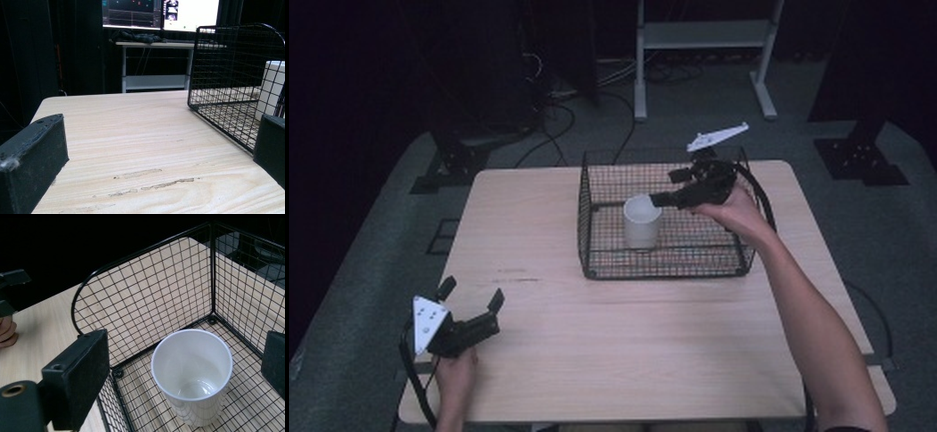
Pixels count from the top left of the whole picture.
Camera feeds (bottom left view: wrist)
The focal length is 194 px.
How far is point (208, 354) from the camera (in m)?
0.218
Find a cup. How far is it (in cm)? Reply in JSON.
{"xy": [191, 374], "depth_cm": 26.1}
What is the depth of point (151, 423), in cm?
24.7
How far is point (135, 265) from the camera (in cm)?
50.8
